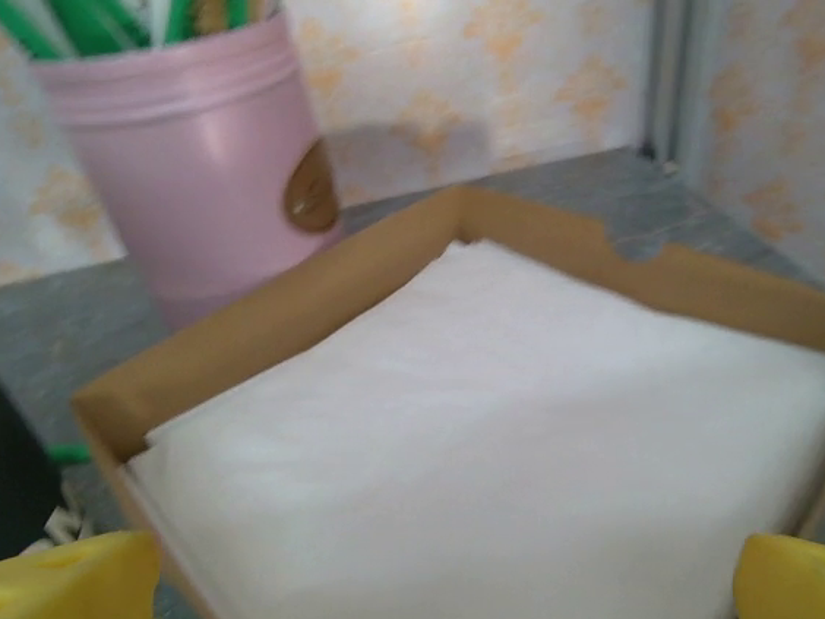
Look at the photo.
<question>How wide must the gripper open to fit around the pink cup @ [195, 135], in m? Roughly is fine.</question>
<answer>Probably around 0.09 m.</answer>
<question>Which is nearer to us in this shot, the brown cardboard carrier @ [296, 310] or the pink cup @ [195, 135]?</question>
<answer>The pink cup is in front.</answer>
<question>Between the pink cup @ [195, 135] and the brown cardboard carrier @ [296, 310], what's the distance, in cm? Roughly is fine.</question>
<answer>Close to 9 cm.</answer>
